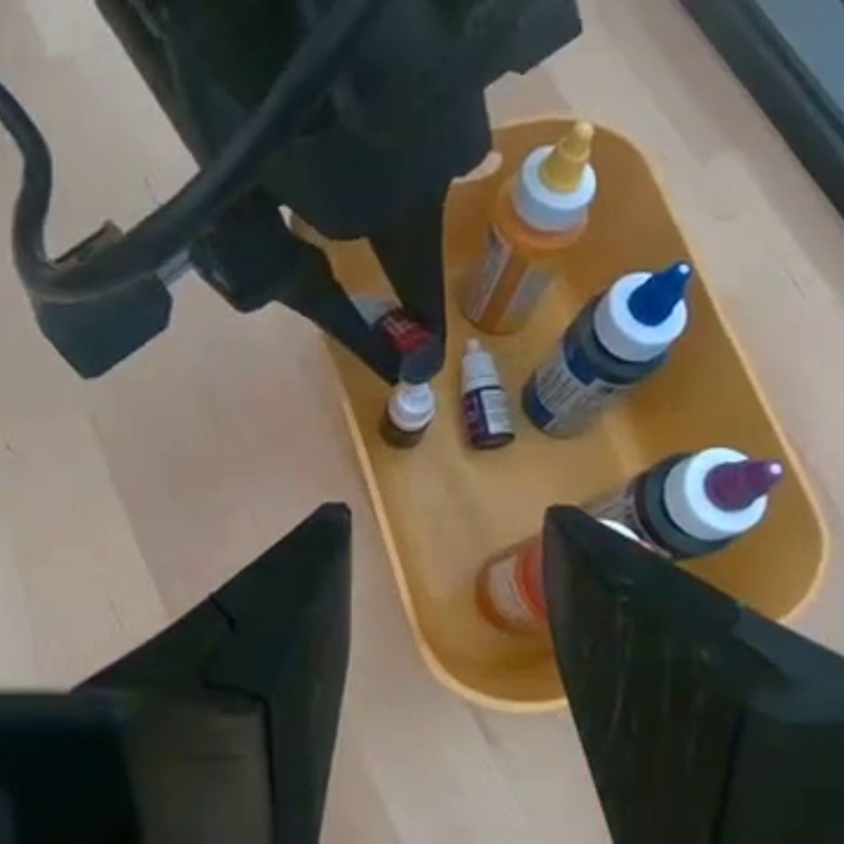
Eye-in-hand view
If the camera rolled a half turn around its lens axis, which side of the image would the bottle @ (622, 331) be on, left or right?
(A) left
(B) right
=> A
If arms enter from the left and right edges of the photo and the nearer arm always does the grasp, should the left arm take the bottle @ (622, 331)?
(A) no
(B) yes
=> A
